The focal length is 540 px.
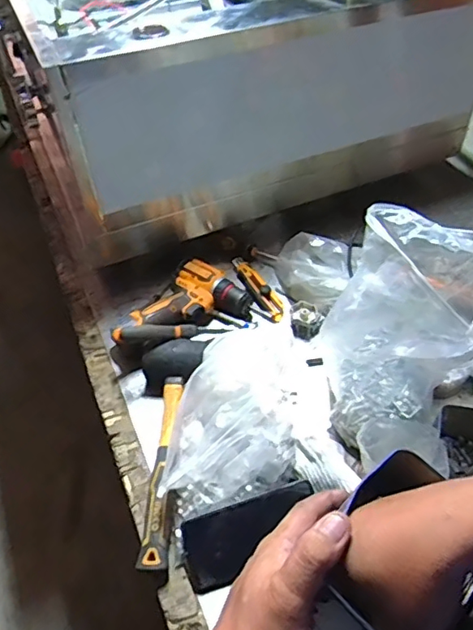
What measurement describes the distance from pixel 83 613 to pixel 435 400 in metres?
1.034

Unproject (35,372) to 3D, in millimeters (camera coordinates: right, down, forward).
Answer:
(-643, 182, 1775)

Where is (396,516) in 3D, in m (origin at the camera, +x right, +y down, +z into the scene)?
(0.093, 0.117, 0.317)

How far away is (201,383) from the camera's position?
70.3 cm

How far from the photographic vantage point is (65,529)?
145.2 cm

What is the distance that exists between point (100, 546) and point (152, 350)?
0.860m

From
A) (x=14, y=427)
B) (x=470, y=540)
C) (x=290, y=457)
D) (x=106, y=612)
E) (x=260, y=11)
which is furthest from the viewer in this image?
(x=14, y=427)

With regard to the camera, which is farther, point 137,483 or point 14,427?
point 14,427

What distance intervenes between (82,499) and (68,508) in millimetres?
40

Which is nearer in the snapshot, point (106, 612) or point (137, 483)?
point (137, 483)

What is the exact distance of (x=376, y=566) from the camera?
30.5 centimetres

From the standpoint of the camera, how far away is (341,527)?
0.321 m

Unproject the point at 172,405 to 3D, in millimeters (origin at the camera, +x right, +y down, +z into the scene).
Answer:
(-90, 126, 777)

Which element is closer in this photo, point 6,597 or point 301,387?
point 301,387

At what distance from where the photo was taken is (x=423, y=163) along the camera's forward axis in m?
1.253

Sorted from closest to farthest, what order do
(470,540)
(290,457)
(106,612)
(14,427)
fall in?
1. (470,540)
2. (290,457)
3. (106,612)
4. (14,427)

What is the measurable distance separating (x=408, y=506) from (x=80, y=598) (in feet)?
4.209

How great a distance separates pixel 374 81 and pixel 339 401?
0.851m

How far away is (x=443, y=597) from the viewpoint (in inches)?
11.55

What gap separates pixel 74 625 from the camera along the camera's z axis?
4.362 ft

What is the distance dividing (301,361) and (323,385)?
58 millimetres

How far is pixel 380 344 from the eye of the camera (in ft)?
2.718

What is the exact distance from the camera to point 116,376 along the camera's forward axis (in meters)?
0.850
